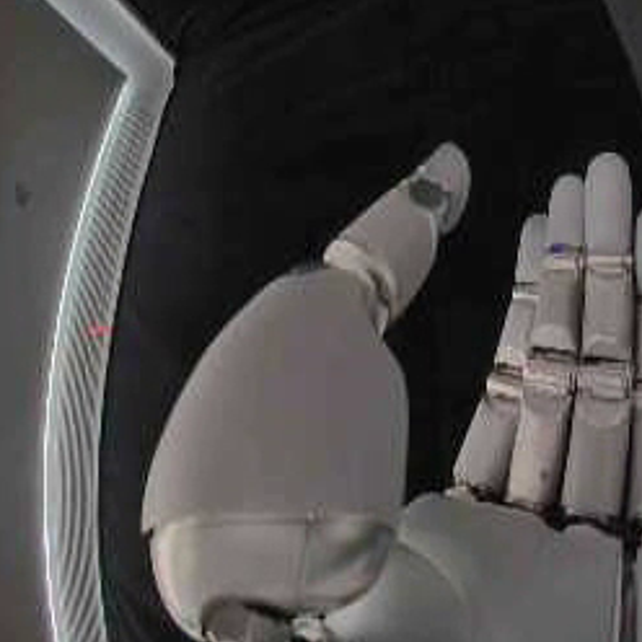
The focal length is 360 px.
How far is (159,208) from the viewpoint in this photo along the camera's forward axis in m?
1.343

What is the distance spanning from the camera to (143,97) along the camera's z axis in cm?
151.5

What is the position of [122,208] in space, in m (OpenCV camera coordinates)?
(-0.889, -0.366, 1.445)

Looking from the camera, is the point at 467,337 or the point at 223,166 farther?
the point at 223,166

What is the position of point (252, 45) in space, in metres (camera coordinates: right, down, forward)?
(-0.322, -0.844, 1.242)

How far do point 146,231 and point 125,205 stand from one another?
0.681ft

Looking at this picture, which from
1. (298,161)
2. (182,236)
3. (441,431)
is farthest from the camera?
(182,236)

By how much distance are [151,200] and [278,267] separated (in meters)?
0.863

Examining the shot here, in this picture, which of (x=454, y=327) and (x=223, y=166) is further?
(x=223, y=166)

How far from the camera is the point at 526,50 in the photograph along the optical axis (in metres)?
0.601

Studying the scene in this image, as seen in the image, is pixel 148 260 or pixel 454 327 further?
pixel 148 260

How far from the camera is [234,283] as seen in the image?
0.969 m

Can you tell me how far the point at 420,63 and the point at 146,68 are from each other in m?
1.437

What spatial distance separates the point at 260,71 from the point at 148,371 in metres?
0.897

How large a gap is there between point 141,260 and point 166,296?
29.2cm

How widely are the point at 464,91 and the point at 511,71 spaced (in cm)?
11.5

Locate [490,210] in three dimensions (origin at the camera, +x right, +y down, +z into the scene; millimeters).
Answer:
(314, -169, 595)

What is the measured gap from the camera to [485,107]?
63.8 centimetres

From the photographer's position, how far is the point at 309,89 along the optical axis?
0.974 meters

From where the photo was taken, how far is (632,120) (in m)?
0.434

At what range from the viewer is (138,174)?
59.00 inches

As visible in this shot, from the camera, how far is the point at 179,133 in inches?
55.19

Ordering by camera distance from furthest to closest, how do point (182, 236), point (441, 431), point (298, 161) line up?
point (182, 236)
point (298, 161)
point (441, 431)
